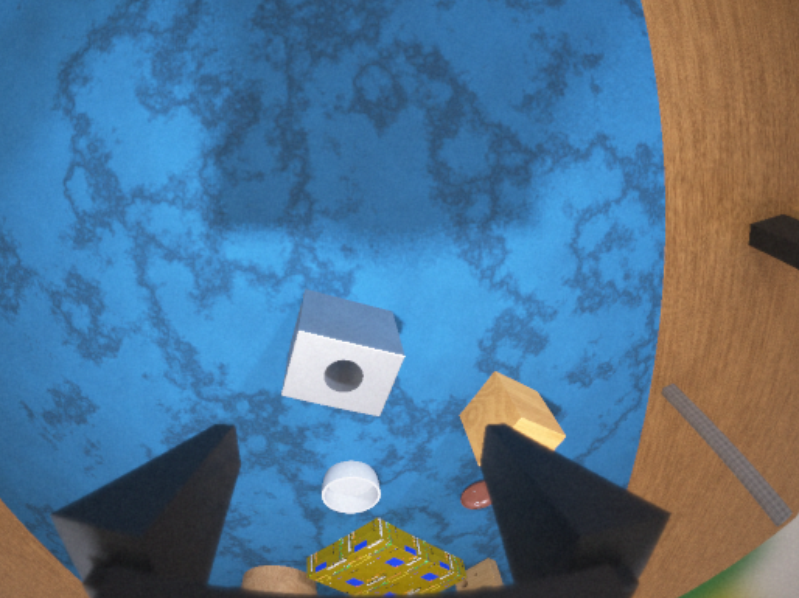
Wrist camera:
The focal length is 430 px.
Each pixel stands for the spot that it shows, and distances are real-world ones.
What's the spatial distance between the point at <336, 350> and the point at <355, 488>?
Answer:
approximately 24 centimeters
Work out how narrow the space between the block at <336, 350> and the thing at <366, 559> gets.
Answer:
approximately 23 centimeters
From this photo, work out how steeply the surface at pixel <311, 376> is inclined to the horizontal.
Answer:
approximately 0°
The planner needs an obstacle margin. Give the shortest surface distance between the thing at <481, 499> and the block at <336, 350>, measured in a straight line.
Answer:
approximately 21 centimeters
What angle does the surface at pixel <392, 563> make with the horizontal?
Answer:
approximately 0°
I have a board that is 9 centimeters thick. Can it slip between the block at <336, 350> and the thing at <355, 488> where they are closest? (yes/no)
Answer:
yes
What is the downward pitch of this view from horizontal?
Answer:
approximately 65°
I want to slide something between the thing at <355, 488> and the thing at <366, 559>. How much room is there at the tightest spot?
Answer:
approximately 5 centimeters
